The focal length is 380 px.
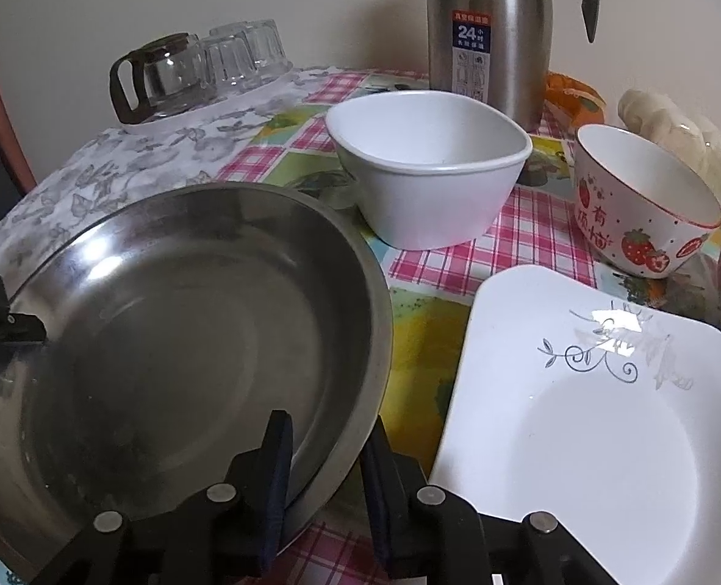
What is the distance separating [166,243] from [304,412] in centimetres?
13.4

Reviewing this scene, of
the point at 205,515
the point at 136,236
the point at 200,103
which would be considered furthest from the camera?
the point at 200,103

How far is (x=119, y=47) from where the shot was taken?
1.786 ft

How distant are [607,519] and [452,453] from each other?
0.249 feet

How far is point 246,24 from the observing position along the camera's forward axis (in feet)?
1.40

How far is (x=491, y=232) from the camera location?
0.22 meters

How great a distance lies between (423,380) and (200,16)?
27.03 inches

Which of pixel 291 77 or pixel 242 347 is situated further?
pixel 291 77

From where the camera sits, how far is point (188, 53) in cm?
38.5

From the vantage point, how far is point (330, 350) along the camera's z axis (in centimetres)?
15.2

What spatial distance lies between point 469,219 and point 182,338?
0.16 m

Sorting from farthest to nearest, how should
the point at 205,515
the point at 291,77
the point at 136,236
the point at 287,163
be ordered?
the point at 291,77
the point at 287,163
the point at 136,236
the point at 205,515

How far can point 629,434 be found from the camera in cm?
12.4

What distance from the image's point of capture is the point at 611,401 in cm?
13.5

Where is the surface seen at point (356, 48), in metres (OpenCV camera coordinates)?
(0.004, -0.370, 0.481)

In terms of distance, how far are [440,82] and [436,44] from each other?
40mm

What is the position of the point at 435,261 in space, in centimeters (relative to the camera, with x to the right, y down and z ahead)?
(4.2, -1.7, 20.5)

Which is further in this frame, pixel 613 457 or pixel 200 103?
pixel 200 103

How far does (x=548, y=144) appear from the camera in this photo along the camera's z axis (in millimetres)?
309

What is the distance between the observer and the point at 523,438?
0.13 metres

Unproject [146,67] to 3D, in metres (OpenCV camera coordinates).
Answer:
(-0.268, -0.306, 0.368)

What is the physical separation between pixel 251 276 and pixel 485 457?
136 millimetres

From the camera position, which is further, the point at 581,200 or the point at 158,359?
the point at 581,200
